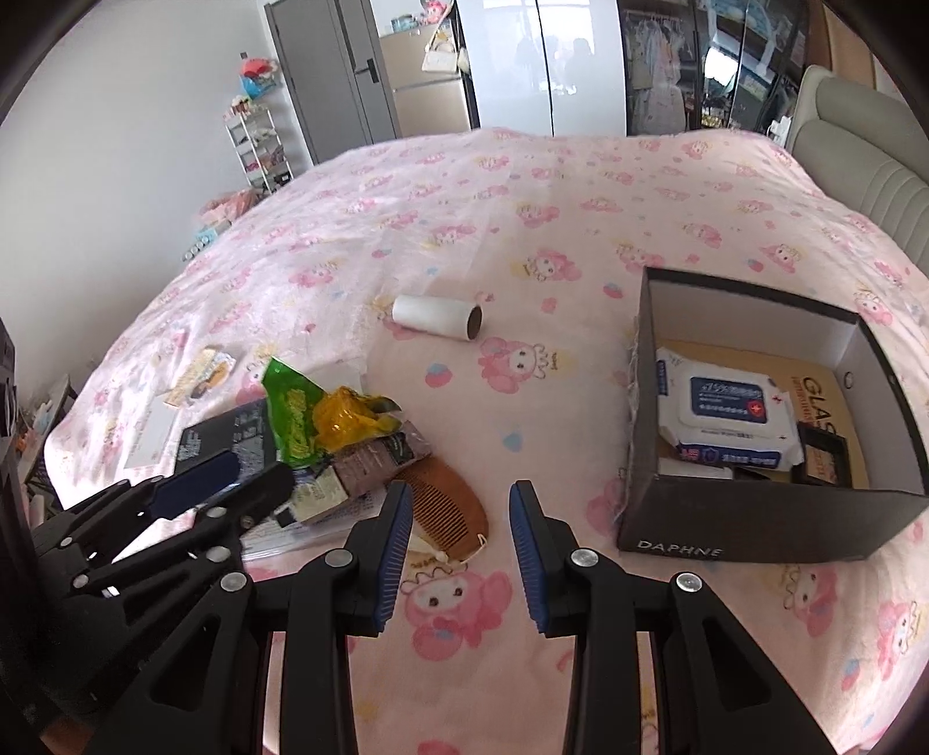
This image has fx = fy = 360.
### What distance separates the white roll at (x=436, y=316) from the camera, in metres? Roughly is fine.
About 0.39m

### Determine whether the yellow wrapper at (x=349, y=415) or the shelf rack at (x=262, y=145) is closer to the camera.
The yellow wrapper

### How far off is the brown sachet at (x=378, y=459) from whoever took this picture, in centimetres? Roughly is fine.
About 28cm

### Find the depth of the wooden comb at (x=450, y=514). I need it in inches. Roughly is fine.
About 11in

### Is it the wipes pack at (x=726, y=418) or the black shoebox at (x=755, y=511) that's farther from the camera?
The wipes pack

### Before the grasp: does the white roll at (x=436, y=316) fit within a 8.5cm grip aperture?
Yes

